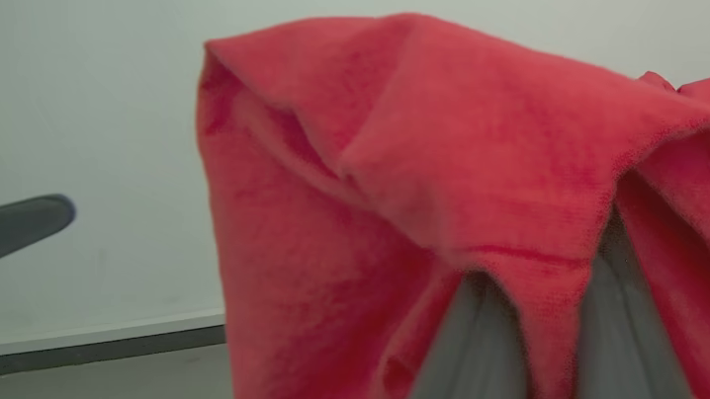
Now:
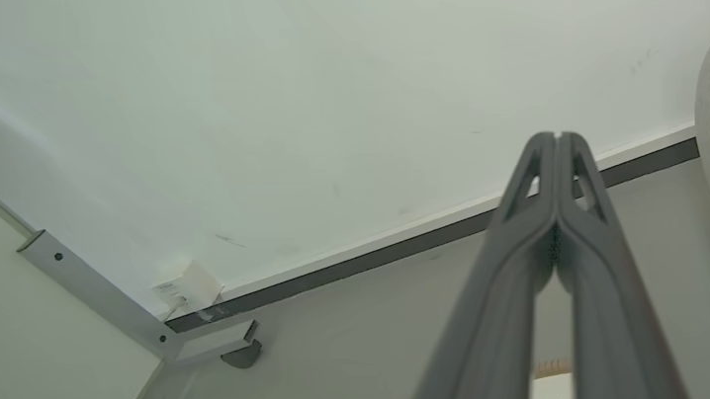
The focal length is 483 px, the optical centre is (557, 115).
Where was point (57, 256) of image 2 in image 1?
out of view
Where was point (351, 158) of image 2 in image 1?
[132, 229]
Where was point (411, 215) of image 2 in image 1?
[184, 306]
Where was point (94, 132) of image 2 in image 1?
out of view
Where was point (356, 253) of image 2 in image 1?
[101, 338]
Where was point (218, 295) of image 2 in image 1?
out of view
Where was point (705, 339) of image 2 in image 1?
out of view
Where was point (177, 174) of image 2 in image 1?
out of view
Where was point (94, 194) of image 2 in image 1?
out of view
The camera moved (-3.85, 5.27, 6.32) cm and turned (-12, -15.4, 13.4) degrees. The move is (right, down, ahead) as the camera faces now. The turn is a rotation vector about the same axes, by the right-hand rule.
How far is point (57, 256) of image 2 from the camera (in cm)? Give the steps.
Match in image 1: out of view, so can't triangulate
Estimated depth ≈ 75.1 cm
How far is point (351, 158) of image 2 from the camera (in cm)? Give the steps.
Match in image 1: (132, 229)
Lens distortion: too large to triangulate
Estimated depth ≈ 83.3 cm
